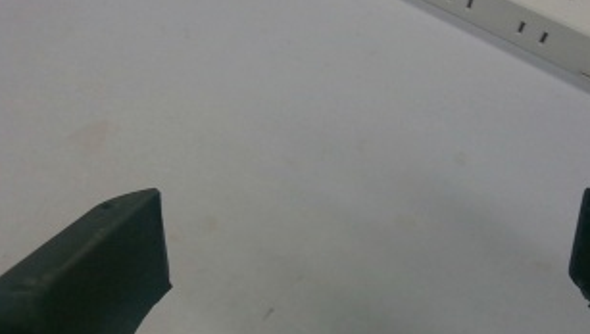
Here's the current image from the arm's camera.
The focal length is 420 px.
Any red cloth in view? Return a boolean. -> False
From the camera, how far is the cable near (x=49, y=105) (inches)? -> I can't answer that: there isn't a cable in the photo.
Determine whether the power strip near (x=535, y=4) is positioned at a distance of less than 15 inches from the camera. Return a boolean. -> True
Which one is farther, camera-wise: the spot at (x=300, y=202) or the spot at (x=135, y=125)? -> The spot at (x=135, y=125).
